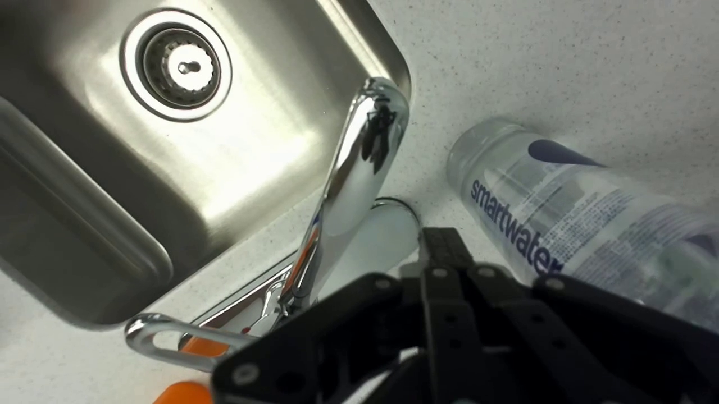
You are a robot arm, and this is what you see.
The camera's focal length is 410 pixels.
Operator: What is the depth value of the round drain @ (182, 68)? I need it in cm. Roughly is fine.
Robot: About 47 cm
Operator: How far does the bottle @ (561, 214) lie from the point of view of this shot? I need it in cm. Roughly is fine.
Robot: About 21 cm
Operator: The spout @ (351, 174) — depth? I need it in cm. Roughly is fine.
Robot: About 19 cm
Operator: What's the length of the vector from the bottle @ (561, 214) to the spout @ (351, 174)? I need it in cm. Roughly is fine.
Robot: About 11 cm
Operator: Which one is closer to the lens, the spot at (560, 102) or the spot at (255, 65), in this image?
Robot: The spot at (560, 102)
Operator: I need the actual distance from the spot at (560, 102) to the round drain @ (182, 68), not the on-screen one. I need it in cm. Roughly is fine.
Robot: About 39 cm
Operator: What's the camera depth reading for the spot at (653, 331)? I need it in cm. Roughly is fine.
Robot: About 10 cm
Operator: depth from camera for the spot at (652, 235)
I need it in cm. Roughly is fine.
Robot: About 17 cm
